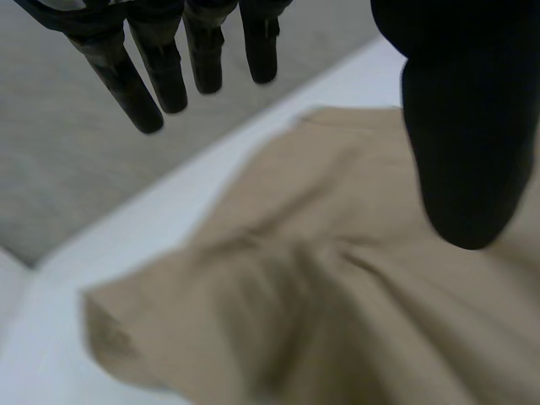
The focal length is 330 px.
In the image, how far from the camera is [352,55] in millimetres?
767

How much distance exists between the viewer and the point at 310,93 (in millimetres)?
720

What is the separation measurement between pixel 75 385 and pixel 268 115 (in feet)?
1.908

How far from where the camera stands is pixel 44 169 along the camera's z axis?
2.004 ft

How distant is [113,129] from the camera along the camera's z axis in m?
0.628

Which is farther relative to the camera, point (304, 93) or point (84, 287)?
point (304, 93)

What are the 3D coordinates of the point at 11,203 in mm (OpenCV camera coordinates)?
(-487, -3, 616)

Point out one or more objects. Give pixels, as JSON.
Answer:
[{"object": "tan shorts", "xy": [337, 286]}]

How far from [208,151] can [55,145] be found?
0.286 metres

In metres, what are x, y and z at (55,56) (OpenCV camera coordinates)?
(-0.360, -0.249, 0.547)

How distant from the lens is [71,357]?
16.55 inches

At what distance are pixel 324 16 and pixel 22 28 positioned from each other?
0.550 metres

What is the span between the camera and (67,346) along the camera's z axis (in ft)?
1.444

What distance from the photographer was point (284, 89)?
0.736m

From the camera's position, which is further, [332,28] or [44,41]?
[332,28]

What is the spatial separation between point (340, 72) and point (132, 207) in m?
0.541

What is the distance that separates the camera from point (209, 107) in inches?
26.93
